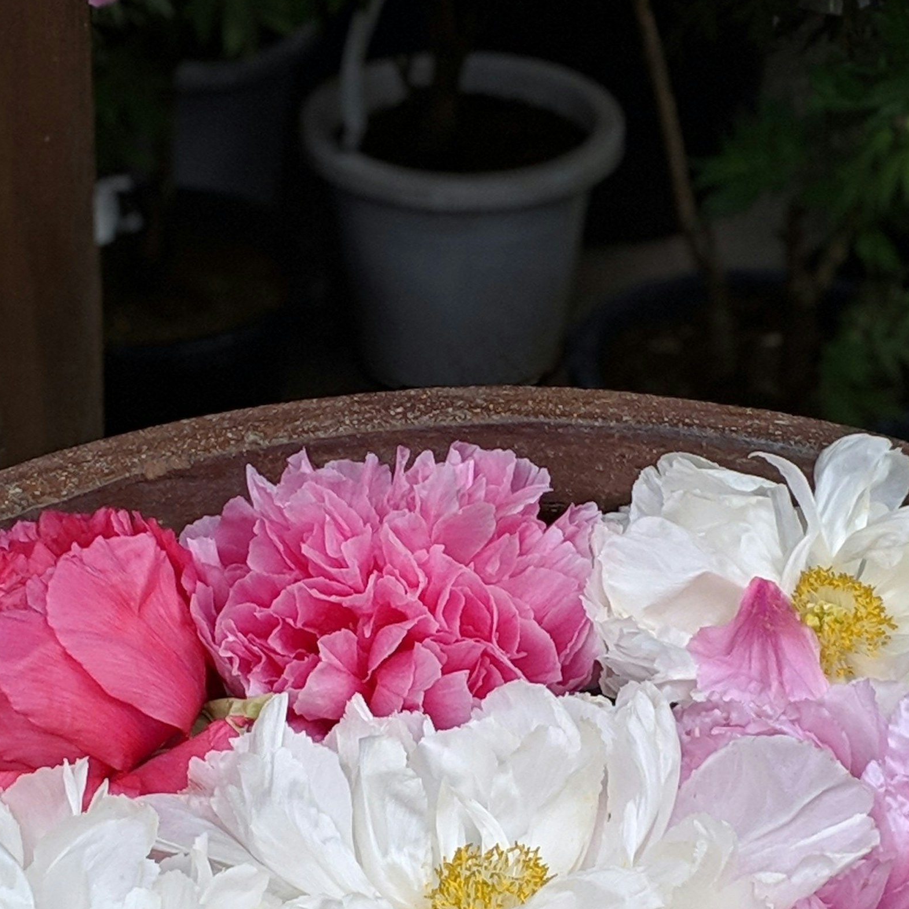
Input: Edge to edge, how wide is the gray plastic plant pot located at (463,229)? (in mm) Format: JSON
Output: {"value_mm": 209}
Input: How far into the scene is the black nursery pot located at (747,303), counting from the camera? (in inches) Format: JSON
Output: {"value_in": 89.9}
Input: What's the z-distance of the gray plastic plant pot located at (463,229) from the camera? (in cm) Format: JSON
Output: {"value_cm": 222.2}
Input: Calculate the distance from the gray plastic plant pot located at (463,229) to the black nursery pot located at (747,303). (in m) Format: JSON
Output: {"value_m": 0.188}
